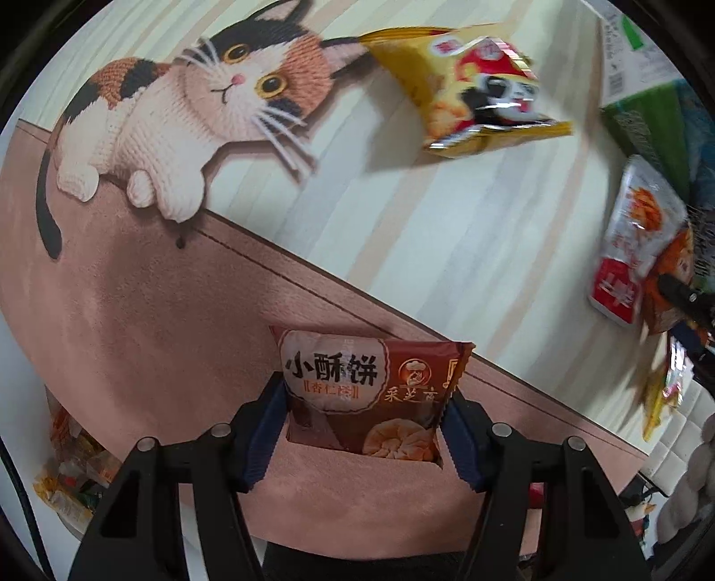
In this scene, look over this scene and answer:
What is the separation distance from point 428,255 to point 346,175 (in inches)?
2.23

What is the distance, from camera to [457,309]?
13.8 centimetres

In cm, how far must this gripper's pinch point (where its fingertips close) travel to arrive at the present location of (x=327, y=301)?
4.4

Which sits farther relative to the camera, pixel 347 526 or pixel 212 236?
pixel 347 526

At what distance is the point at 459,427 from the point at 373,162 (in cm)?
12.1

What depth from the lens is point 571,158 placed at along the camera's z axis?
0.394 feet

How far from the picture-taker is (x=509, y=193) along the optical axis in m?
0.125

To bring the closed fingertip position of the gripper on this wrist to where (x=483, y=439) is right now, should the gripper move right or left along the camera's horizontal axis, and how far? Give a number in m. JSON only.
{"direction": "right", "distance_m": 0.038}

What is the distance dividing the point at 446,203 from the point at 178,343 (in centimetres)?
18.5

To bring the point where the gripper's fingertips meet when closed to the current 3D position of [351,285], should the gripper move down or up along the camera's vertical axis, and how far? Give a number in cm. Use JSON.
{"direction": "up", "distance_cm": 4.4}

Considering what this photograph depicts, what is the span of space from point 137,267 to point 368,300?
158mm

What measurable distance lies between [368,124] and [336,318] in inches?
4.14

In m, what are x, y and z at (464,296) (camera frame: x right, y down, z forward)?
(0.056, -0.003, 0.137)

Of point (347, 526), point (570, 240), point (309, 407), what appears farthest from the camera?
point (347, 526)

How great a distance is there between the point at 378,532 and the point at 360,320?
23.9 cm

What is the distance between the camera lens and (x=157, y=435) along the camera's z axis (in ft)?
0.565

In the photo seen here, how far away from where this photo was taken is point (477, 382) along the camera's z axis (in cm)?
14.9

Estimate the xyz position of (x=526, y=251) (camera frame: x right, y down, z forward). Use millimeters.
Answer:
(95, -29, 133)

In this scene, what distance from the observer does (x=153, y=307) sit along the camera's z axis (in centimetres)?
14.7

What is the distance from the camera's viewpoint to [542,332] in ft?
0.473

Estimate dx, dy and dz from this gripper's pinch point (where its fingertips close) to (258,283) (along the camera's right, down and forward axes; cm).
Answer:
(-5.6, -4.6, 1.5)

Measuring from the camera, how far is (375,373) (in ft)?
0.323

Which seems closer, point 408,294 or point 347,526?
point 408,294

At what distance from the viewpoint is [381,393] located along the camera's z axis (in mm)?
100

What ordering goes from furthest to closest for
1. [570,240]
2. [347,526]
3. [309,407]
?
[347,526]
[570,240]
[309,407]

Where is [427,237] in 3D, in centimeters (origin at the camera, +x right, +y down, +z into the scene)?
(3.4, -3.2, 13.0)

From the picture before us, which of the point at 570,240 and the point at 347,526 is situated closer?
the point at 570,240
